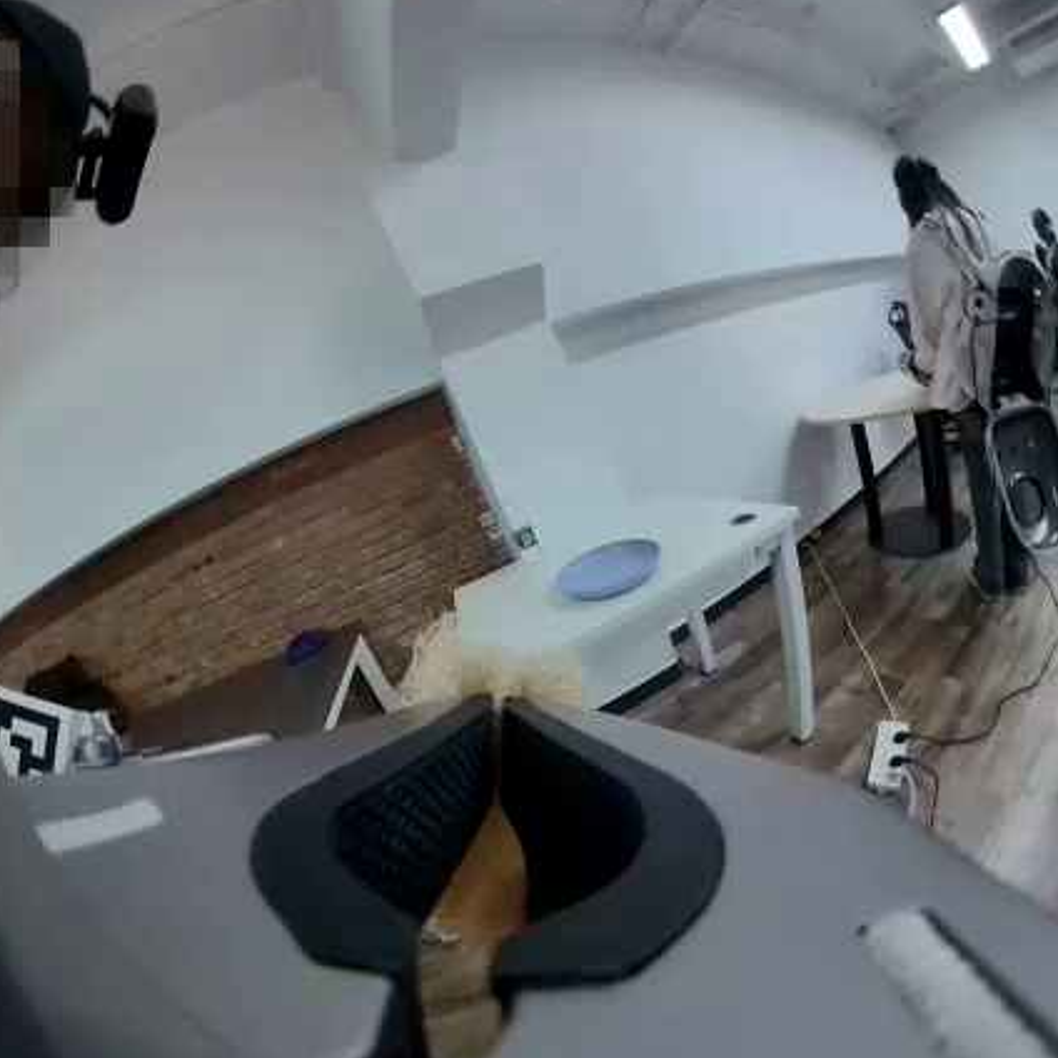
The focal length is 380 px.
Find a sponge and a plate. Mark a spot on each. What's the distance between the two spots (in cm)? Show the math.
Sponge: pixel (472, 677), depth ≈ 11.6 cm
Plate: pixel (605, 567), depth ≈ 88.5 cm
Gap across the image ≈ 26.4 cm
Depth gap = 88.5 − 11.6 = 76.9 cm
Distance = √(gap across the image² + depth gap²) = √(26.4² + 76.9²) = 81.3 cm
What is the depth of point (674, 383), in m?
1.51
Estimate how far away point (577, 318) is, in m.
1.29
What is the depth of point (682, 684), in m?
1.36
